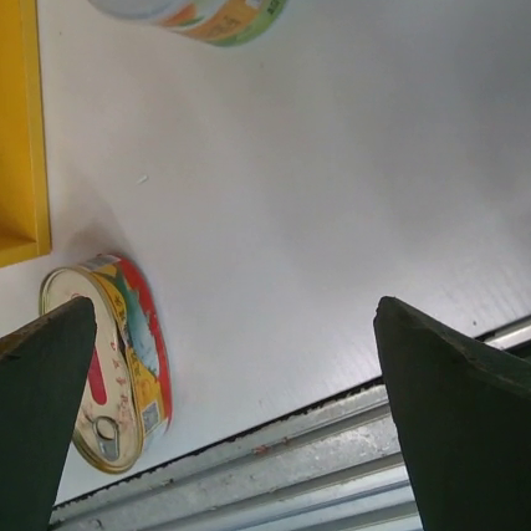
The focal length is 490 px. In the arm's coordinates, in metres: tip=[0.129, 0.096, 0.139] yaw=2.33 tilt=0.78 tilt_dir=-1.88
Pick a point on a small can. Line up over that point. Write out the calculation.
Small can: pixel (127, 401)
Going straight down, the gripper lands at: (337, 234)
Gap right in the picture ≈ -0.124 m
Gap up in the picture ≈ -0.114 m
Picture right, in the arm's axes = (cos(yaw), sin(yaw)) = (cos(2.33), sin(2.33)) = (-0.688, 0.725)
Picture up, in the arm's axes = (-sin(yaw), cos(yaw)) = (-0.725, -0.688)
Move = gap right × picture right + gap up × picture up = -0.124 × (-0.688, 0.725) + (-0.114) × (-0.725, -0.688) = (0.168, -0.011) m
Goal = tip + move = (0.129, 0.096) + (0.168, -0.011) = (0.297, 0.085) m
Distance to move = √(0.168² + (-0.011)²) = 0.168 m
Lined up to begin with (within 0.02 m)? 0.168 ≥ 0.02, so no
